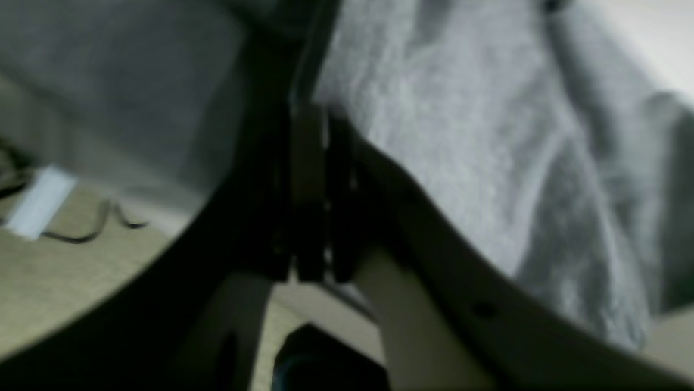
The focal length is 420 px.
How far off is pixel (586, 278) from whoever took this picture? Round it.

roughly 23 cm

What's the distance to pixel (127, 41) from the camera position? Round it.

roughly 16 cm

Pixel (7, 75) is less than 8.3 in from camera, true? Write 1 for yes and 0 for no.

1

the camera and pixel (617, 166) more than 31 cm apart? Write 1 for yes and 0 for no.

0

